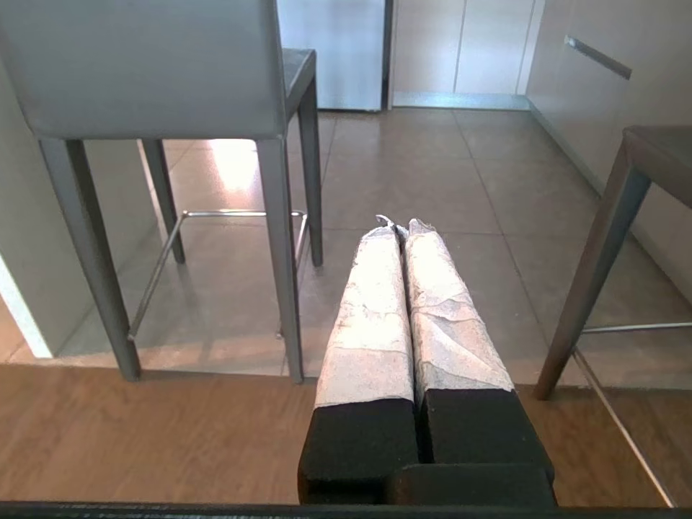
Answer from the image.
**Between the spot at <352, 34> and the spot at <646, 257>, which is further from where the shot was taken?
A: the spot at <352, 34>
B: the spot at <646, 257>**
A

**Is the spot at <3, 331> nearer to the point the photo was taken from than the spot at <572, 21>?
A: Yes
B: No**
A

**I'd like to know which is nearer the camera: the spot at <522, 373> or the spot at <538, 108>.
A: the spot at <538, 108>
B: the spot at <522, 373>**
B

**How far does the camera sit from the spot at <213, 442>?
A: 0.6 metres
B: 0.9 metres**
B

